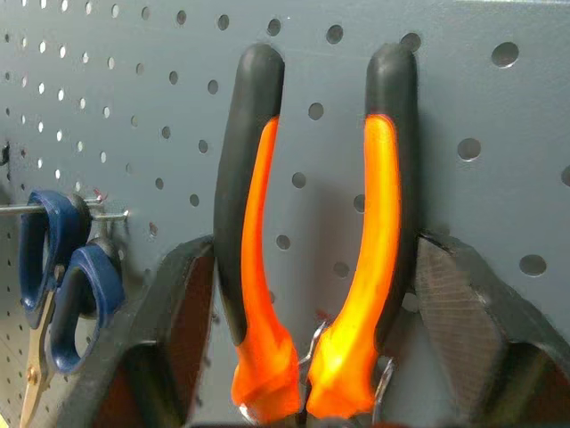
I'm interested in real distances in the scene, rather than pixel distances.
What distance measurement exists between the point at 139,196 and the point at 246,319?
0.104m

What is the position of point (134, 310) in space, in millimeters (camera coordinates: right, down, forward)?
(-28, 18, 67)

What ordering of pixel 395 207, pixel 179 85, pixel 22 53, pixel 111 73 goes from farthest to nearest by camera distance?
pixel 22 53 → pixel 111 73 → pixel 179 85 → pixel 395 207

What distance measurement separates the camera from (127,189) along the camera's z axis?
0.565ft

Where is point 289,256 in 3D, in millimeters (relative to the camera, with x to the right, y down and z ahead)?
(3, 15, 126)

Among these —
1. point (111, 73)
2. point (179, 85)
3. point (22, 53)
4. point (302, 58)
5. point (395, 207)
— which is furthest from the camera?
point (22, 53)

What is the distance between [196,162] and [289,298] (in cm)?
6.6

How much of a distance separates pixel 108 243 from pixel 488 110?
0.528 ft

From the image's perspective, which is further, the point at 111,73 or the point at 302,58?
the point at 111,73

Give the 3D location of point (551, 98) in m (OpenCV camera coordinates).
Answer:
(0.065, -0.028, 0.082)

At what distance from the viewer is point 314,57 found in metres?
0.112

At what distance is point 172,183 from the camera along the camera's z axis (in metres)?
0.154

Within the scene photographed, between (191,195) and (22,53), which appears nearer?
(191,195)

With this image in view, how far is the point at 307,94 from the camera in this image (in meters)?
0.115

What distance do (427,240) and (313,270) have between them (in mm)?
45

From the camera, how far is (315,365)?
0.314ft

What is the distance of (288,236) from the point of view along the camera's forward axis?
0.126 metres

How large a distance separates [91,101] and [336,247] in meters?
0.151

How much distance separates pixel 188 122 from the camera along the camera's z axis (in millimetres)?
144

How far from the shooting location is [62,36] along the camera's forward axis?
188 millimetres

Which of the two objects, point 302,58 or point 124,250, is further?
point 124,250

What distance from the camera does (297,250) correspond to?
12.4 centimetres
